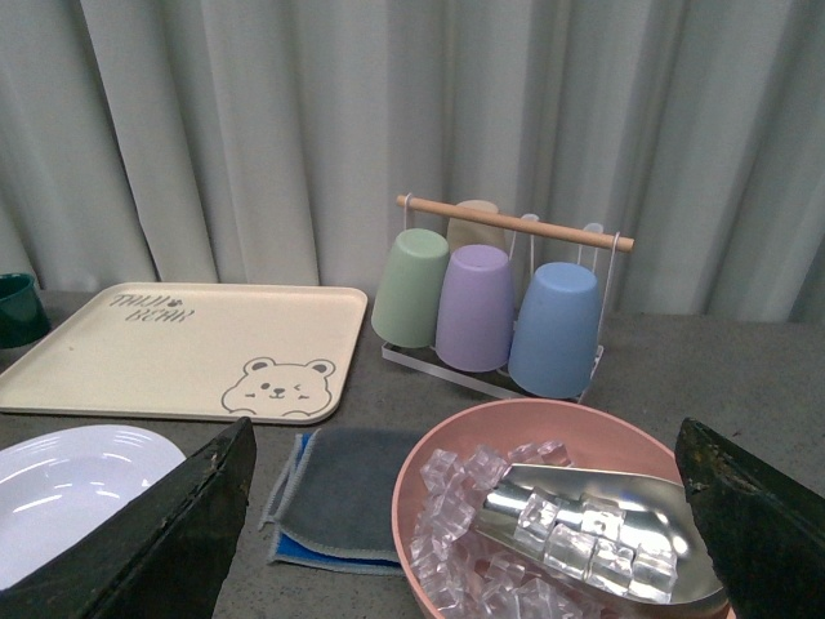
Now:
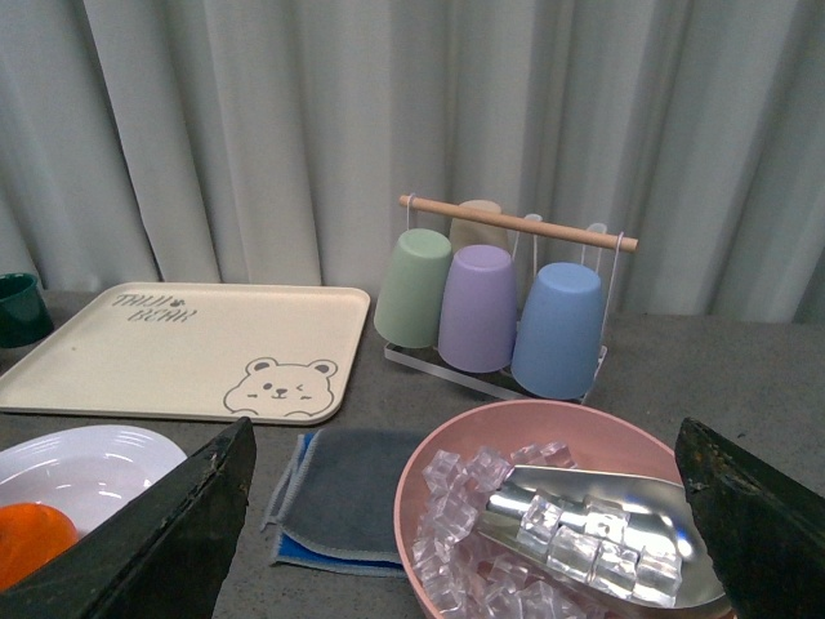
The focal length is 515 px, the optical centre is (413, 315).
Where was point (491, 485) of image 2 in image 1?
[488, 484]
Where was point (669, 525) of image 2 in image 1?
[665, 522]
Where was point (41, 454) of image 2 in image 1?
[39, 454]
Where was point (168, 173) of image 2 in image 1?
[165, 173]
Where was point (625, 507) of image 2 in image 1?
[621, 505]
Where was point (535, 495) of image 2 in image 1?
[532, 494]
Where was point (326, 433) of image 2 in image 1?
[324, 433]
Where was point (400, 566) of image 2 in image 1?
[398, 565]
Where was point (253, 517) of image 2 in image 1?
[251, 517]
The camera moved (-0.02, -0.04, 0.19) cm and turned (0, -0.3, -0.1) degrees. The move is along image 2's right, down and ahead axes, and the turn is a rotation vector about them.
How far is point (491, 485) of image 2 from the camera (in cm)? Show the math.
Match in image 1: (488, 484)
Lens distortion: small
With the camera's turn undone = (488, 484) rotated by (0, 0.3, 0.1) degrees = (490, 484)
Shift in x = 490 - 491 = -1 px, too small to triangulate
Depth: about 34.9 cm
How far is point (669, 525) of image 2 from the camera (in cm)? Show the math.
Match in image 1: (665, 522)
Lens distortion: small
With the camera's turn undone = (665, 522) rotated by (0, 0.3, 0.1) degrees = (668, 523)
Shift in y = 523 - 525 = -2 px, too small to triangulate
Depth: about 29.6 cm
